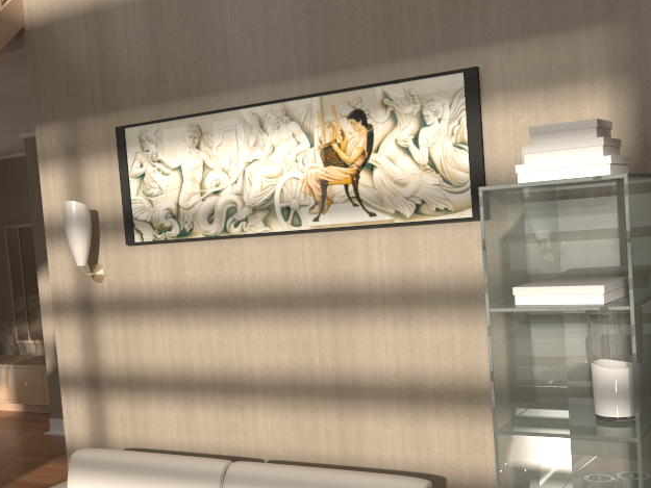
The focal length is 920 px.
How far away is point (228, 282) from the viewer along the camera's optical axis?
3.57 m

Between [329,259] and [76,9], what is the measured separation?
1.56m

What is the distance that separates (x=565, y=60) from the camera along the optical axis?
9.59 ft

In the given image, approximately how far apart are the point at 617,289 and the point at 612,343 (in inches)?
5.5

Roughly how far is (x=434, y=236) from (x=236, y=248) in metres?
0.80

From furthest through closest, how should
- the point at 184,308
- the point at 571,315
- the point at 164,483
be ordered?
the point at 184,308
the point at 164,483
the point at 571,315

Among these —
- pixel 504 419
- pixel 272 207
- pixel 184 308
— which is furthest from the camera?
pixel 184 308

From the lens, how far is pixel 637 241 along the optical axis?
2.32 m

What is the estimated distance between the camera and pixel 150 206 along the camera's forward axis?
3711 mm

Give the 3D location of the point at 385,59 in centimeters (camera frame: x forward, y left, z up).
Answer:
(320, -20, 62)

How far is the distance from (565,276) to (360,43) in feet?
3.65

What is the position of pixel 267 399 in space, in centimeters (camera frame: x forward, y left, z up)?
(352, 22, -60)

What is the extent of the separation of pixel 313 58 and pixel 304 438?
1.39 m

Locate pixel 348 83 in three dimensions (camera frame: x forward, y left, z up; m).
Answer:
(3.27, -0.08, 0.56)

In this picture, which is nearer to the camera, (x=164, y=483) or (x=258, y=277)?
(x=164, y=483)

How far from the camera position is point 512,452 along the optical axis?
2.54 m

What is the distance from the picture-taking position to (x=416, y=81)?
3142 millimetres

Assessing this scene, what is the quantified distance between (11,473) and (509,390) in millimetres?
4500

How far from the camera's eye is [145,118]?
371 cm

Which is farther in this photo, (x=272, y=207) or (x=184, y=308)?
(x=184, y=308)

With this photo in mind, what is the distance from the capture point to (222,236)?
354cm

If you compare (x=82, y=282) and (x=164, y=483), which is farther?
(x=82, y=282)

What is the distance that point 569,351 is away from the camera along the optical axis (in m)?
2.68
